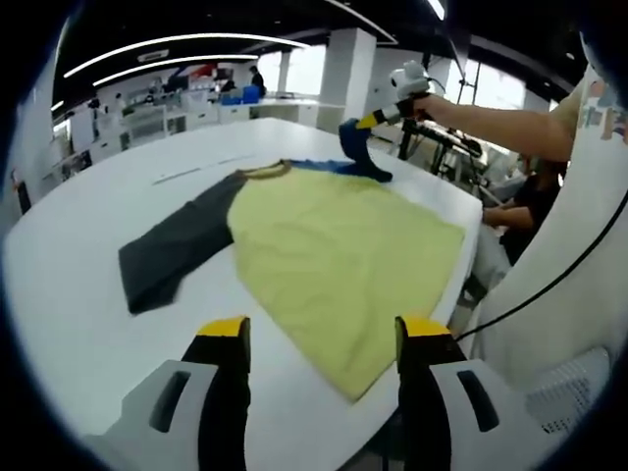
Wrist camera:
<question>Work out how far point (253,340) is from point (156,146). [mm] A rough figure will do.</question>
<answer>868</answer>
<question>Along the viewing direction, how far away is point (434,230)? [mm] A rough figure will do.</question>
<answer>341</answer>
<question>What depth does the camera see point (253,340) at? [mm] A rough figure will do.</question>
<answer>166</answer>
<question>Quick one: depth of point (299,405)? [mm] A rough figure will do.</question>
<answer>124</answer>
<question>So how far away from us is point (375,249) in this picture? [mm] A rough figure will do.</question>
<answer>282</answer>
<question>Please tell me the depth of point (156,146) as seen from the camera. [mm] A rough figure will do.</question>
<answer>590</answer>
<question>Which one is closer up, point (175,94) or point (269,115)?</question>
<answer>point (269,115)</answer>
